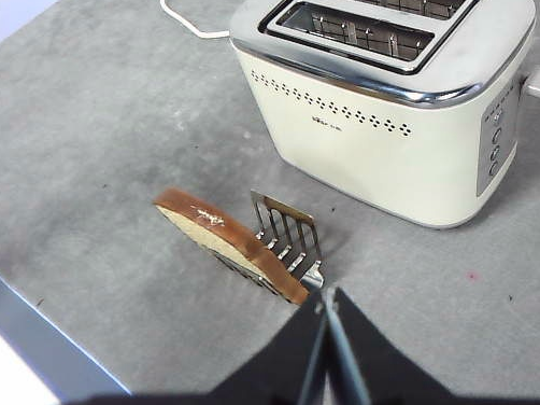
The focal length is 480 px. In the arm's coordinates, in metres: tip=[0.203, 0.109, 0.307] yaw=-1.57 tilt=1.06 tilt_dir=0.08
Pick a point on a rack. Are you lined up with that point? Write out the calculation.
Rack: pixel (286, 237)
Going straight down, the gripper lands: below the picture
Offset right in the picture ≈ -0.086 m
Offset up in the picture ≈ 0.244 m
Picture right, in the arm's axes = (cos(yaw), sin(yaw)) = (cos(-1.57), sin(-1.57)) = (0.001, -1.000)
Picture up, in the arm's axes = (-sin(yaw), cos(yaw)) = (1.000, 0.001)
Move = offset right * picture right + offset up * picture up = -0.086 * (0.001, -1.000) + 0.244 * (1.000, 0.001) = (0.244, 0.086) m
New position = tip + move = (0.203, 0.109) + (0.244, 0.086) = (0.447, 0.195) m
Length of the move = sqrt(0.244^2 + 0.086^2) = 0.259 m
Lined up (within 0.02 m)? 0.259 >= 0.02, so no
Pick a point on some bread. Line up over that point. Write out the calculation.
Bread: pixel (232, 241)
Going straight down, the gripper lands: below the picture
Offset right in the picture ≈ -0.093 m
Offset up in the picture ≈ 0.148 m
Picture right, in the arm's axes = (cos(yaw), sin(yaw)) = (cos(-1.57), sin(-1.57)) = (0.001, -1.000)
Picture up, in the arm's axes = (-sin(yaw), cos(yaw)) = (1.000, 0.001)
Move = offset right * picture right + offset up * picture up = -0.093 * (0.001, -1.000) + 0.148 * (1.000, 0.001) = (0.148, 0.093) m
New position = tip + move = (0.203, 0.109) + (0.148, 0.093) = (0.351, 0.202) m
Length of the move = sqrt(0.148^2 + 0.093^2) = 0.175 m
Lined up before moving (within 0.02 m)? 0.175 >= 0.02, so no
